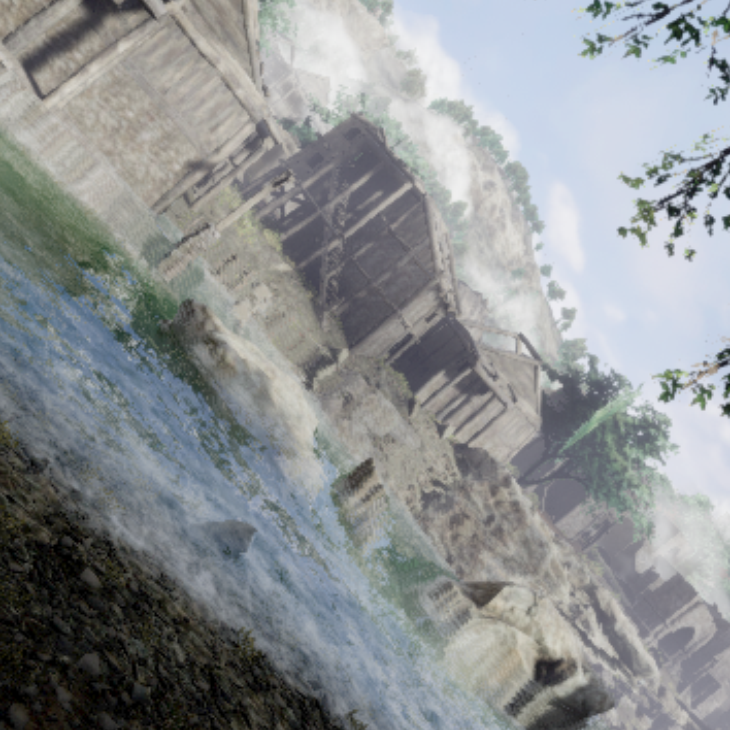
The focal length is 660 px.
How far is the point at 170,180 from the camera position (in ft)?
82.7

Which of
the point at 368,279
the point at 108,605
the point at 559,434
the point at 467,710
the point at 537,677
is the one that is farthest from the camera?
the point at 559,434

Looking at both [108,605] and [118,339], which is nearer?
[108,605]

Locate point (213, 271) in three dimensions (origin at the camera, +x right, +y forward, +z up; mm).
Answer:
(-6600, 28796, 4193)

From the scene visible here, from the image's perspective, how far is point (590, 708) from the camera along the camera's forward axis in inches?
904

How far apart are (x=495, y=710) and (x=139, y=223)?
65.1 ft

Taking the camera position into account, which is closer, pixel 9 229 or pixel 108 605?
pixel 108 605

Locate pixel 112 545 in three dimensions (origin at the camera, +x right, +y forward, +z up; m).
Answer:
(-3.04, 8.27, -2.14)

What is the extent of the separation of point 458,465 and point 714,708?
1678 inches

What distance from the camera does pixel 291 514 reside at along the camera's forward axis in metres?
18.3

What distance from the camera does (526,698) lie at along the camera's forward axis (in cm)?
2202

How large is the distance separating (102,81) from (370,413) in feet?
64.0

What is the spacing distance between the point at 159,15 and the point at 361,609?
62.5 feet

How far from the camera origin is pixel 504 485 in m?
41.1

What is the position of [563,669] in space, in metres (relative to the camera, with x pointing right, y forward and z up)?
(6.39, 21.81, -9.62)

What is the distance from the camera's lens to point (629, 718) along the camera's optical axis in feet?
130

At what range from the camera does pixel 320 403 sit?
98.0 ft

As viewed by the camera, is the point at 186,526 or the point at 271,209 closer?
the point at 186,526

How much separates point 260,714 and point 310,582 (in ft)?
25.1

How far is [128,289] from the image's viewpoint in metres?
19.7

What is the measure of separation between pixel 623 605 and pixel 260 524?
58.5 meters

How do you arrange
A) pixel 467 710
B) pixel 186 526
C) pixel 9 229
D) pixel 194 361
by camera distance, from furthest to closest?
1. pixel 467 710
2. pixel 194 361
3. pixel 9 229
4. pixel 186 526

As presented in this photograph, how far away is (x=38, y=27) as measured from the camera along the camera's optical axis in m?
21.5
